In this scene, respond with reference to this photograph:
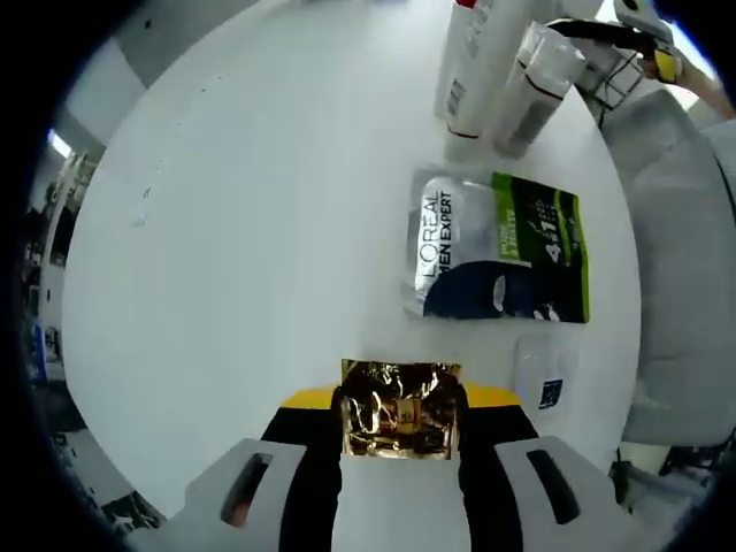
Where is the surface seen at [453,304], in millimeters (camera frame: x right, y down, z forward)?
(39, 13, 149)

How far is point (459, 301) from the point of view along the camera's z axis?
150mm

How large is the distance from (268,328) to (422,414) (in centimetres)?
11.3

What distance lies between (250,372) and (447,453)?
13.8 centimetres

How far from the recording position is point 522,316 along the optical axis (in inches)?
5.91

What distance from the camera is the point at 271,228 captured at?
6.36 inches

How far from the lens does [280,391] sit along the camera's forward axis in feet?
0.466

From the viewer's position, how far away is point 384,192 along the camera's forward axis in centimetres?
16.7

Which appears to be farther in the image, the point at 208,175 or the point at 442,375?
the point at 208,175

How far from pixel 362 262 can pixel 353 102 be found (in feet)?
0.537

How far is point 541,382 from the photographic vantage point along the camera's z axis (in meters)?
0.145

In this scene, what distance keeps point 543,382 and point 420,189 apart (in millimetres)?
171

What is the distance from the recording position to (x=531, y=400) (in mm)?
143

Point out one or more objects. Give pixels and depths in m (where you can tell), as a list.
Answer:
- crumpled gold foil packet (399,409): 0.117 m
- small clear sachet (545,374)
- white bottles (497,69)
- round white table (265,230): 0.161 m

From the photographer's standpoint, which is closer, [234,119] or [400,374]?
[400,374]

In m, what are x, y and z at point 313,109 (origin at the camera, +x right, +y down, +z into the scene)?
(-0.076, -0.169, 0.184)

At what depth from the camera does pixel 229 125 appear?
0.183 m

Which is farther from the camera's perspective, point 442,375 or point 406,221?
point 406,221
